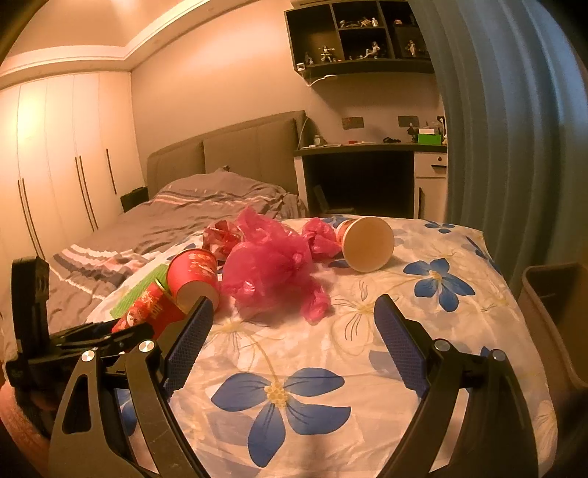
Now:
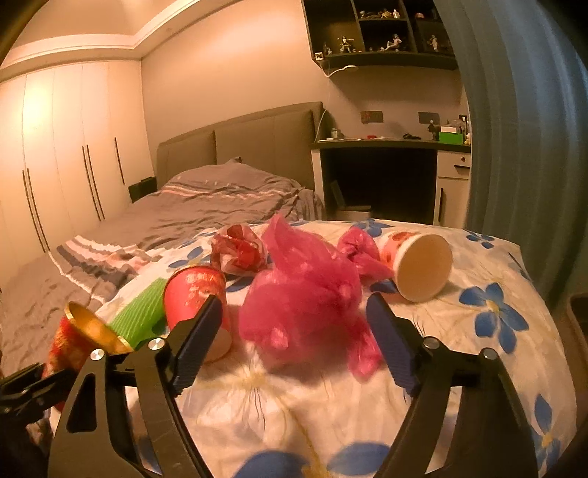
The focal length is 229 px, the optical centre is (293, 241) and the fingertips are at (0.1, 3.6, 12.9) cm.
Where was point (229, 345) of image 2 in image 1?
[216, 306]
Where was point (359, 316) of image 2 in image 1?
[311, 278]
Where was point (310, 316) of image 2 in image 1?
[271, 274]
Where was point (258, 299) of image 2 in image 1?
[233, 261]
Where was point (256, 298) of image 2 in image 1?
[231, 261]
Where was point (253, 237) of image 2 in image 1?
[236, 230]
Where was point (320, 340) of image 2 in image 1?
[282, 296]
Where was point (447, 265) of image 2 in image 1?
[390, 243]
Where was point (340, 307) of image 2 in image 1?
[293, 268]
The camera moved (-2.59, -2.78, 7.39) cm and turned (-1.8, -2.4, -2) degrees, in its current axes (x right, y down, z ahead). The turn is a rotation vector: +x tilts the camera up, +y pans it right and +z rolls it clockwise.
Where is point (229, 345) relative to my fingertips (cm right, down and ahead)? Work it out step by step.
Match in image 1: (216, 306)
Lens distortion: too large to triangulate
Depth by eye: about 17.8 cm
Right of the camera: about -5.5 cm
Down from the camera: about 9.0 cm
From the fingertips = (right, down, depth) - fingertips = (-5.5, 9.0, 17.8) - (0.1, 3.6, 12.9) = (-5.6, 5.4, 4.9) cm
Is that point where the fingertips would close? no
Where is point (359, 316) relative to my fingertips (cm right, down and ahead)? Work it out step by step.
Match in image 1: (311, 278)
Lens distortion: too large to triangulate
Depth by eye: about 17.7 cm
Right of the camera: about 5.5 cm
Down from the camera: about 6.2 cm
From the fingertips = (right, down, depth) - fingertips = (5.5, 6.2, 17.7) - (0.1, 3.6, 12.9) = (5.4, 2.6, 4.8) cm
Is that point where the fingertips would close? no
